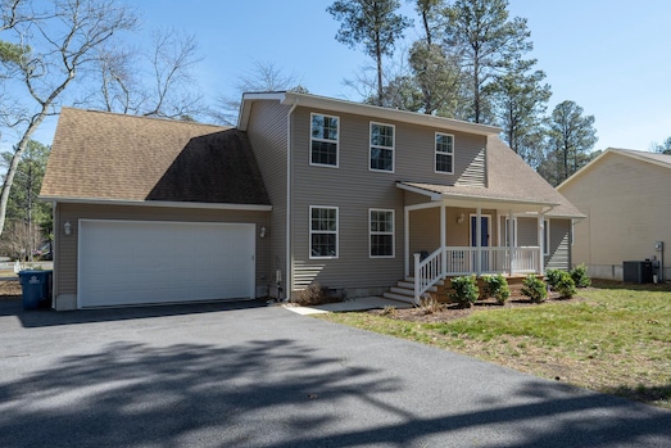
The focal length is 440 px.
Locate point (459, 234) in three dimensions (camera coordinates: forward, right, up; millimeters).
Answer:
(14518, 4043, -324)

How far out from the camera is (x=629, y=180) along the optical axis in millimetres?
20391

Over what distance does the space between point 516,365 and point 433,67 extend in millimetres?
19411

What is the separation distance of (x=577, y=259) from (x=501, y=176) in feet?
29.9

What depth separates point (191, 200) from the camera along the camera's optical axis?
11603mm

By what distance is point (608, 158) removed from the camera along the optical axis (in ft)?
70.3

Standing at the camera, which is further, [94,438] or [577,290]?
[577,290]

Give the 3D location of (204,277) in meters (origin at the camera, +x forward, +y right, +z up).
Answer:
(12.03, -3.58, -1.46)

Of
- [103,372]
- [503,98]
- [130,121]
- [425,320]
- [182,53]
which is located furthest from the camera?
[503,98]

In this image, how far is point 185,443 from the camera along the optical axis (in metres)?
3.51

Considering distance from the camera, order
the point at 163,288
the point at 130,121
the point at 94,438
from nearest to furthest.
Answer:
the point at 94,438
the point at 163,288
the point at 130,121

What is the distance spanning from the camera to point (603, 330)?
26.4 feet

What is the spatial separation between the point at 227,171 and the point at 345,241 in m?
4.17

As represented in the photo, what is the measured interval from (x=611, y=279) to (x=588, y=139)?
843 inches

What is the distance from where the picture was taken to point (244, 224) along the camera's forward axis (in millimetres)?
12471

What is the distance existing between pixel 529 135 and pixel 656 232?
51.5 ft

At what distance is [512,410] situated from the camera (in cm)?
426

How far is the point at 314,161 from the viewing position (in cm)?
1205

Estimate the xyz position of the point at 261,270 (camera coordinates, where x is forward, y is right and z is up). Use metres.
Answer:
(12.64, -2.14, -1.31)

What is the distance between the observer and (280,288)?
11899mm

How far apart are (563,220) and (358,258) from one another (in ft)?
33.0

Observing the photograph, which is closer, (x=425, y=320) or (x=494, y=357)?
(x=494, y=357)

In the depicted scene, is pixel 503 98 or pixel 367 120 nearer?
pixel 367 120
